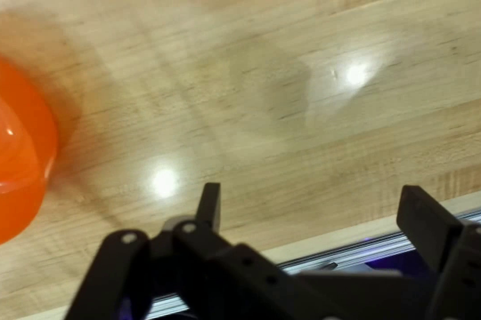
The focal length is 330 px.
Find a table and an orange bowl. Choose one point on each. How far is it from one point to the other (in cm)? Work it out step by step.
Table: at (251, 116), depth ≈ 20.5 cm
Orange bowl: at (4, 146), depth ≈ 19.0 cm
Gap across the image ≈ 14.5 cm
Depth gap = 20.5 - 19.0 = 1.5 cm
Straight-line distance = √(gap across the image² + depth gap²) = √(14.5² + 1.5²) = 14.6 cm
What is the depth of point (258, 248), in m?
0.260
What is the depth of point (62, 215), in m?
0.228
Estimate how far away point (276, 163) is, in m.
0.224
